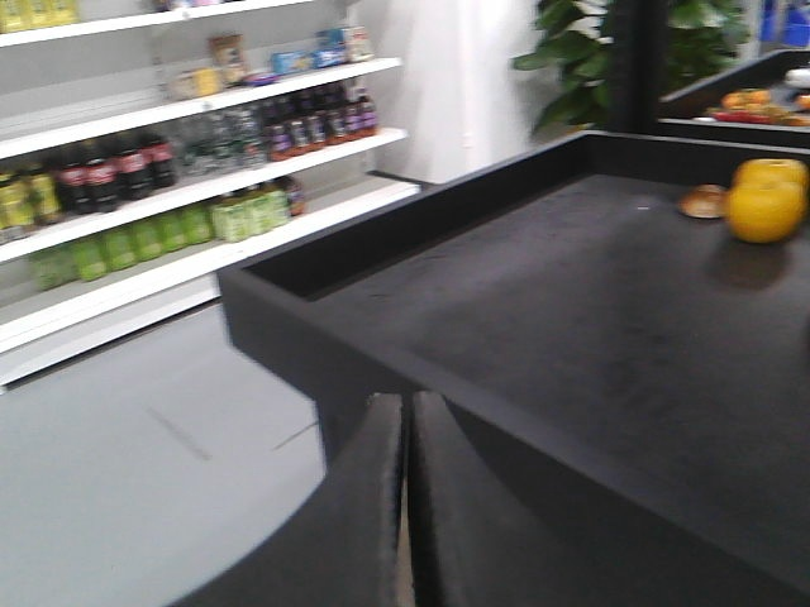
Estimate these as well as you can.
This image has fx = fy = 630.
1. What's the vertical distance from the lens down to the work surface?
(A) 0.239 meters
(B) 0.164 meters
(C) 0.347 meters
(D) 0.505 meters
C
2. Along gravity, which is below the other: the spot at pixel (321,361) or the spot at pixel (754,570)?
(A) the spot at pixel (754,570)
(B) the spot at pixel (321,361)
B
